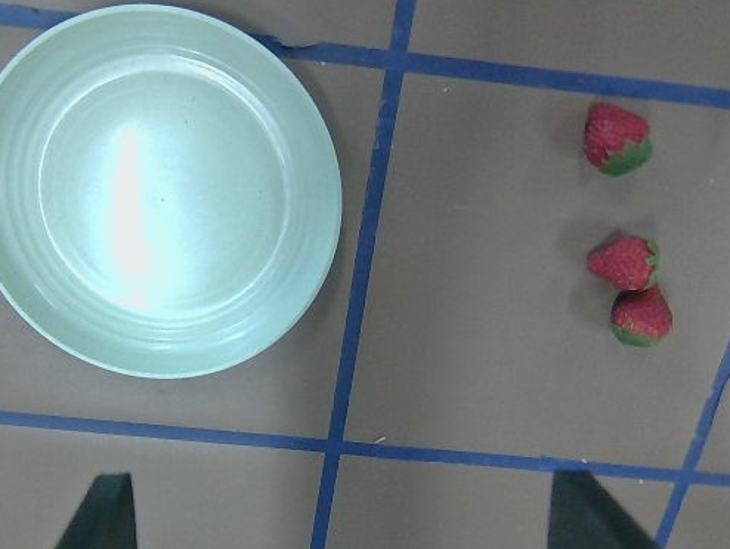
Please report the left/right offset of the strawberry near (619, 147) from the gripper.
15.4 centimetres to the right
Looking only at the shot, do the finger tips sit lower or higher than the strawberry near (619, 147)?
lower
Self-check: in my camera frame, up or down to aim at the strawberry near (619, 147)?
up
